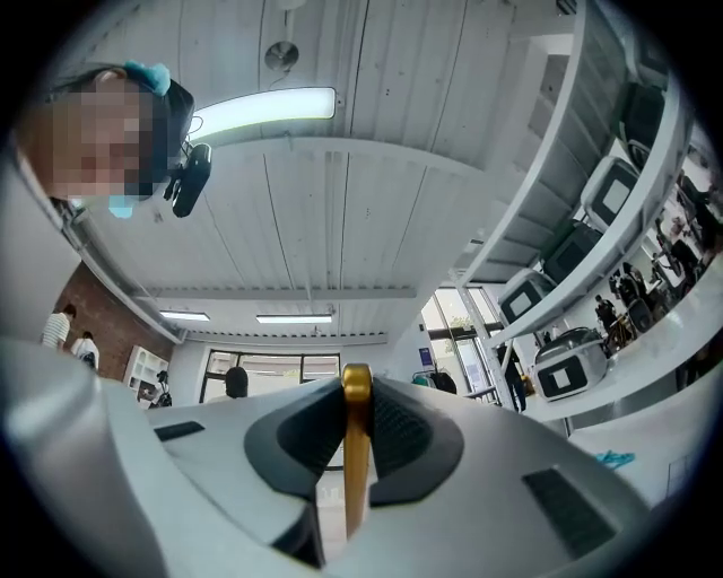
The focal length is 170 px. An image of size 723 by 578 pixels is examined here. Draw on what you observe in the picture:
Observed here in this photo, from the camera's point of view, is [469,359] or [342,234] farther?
[469,359]

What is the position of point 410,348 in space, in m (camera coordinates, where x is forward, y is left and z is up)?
(3.770, -1.144, -1.404)

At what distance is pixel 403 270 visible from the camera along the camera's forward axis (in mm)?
2335

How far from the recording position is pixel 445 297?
5118mm

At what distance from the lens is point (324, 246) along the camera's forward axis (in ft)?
6.160

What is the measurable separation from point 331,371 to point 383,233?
124.46 inches

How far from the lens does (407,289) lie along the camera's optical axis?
2621mm

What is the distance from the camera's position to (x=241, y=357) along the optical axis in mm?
3444

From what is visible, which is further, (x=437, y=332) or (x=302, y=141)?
(x=437, y=332)

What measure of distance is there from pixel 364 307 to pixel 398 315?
0.763 metres

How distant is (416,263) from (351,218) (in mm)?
1106

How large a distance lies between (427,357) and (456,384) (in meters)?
0.992

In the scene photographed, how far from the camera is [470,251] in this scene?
4382 millimetres

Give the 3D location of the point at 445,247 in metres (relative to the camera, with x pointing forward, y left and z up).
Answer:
(1.902, -1.010, 0.484)

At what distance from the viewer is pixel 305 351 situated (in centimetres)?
371.1

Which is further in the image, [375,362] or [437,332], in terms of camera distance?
[437,332]

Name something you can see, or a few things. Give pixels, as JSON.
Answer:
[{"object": "gold wire", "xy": [356, 452]}]

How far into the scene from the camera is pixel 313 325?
3.304 meters
